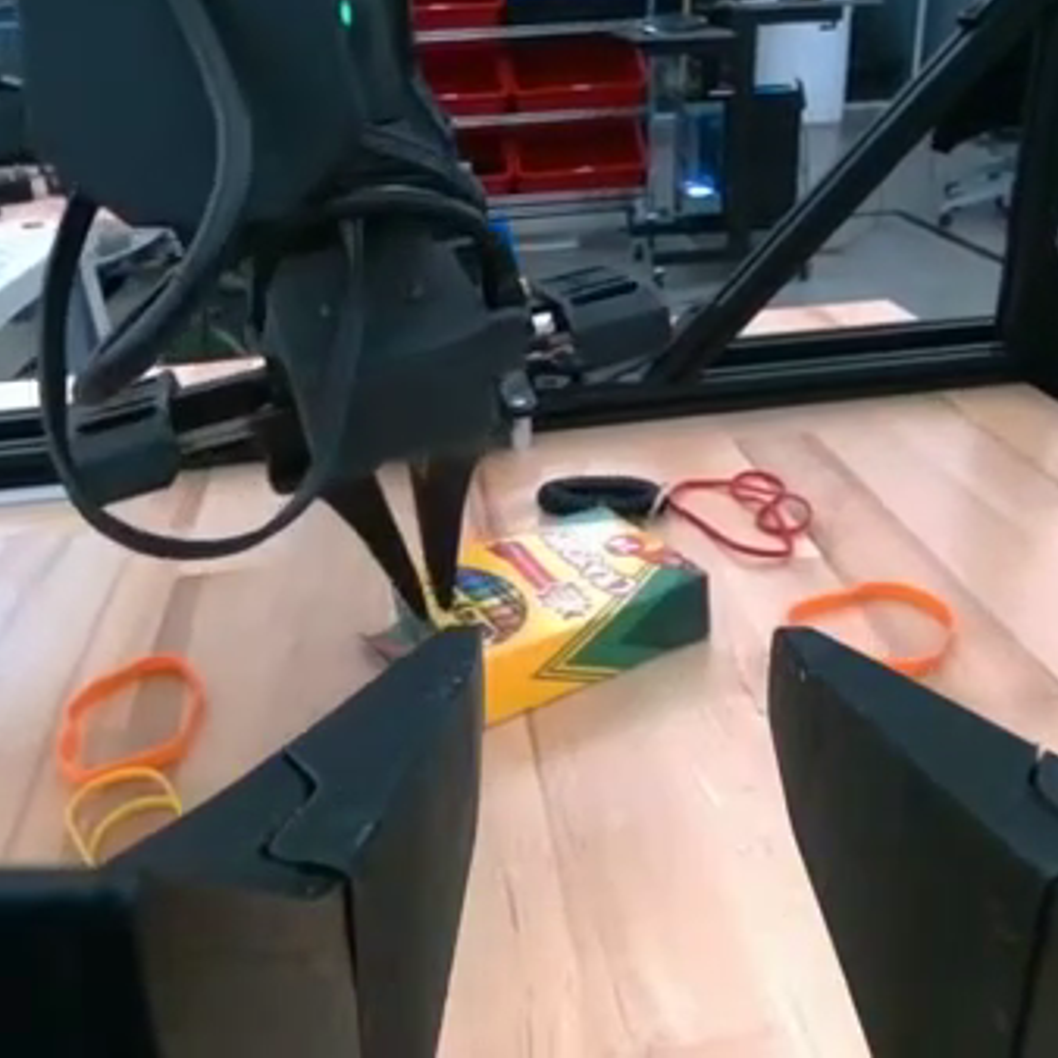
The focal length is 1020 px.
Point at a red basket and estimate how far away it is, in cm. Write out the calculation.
Location: (577, 154)
Edges: (511, 159), (642, 153)
Size in pixels = sqrt((642 - 511)^2 + (159 - 153)^2) = 131 px
True size: about 47.7 cm
Depth = focal length * true size / size in pixels = 1020 * 47.7 / 131 = 371.4 cm
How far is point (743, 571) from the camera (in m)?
0.424
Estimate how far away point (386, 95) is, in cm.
24.8
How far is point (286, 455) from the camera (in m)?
0.293
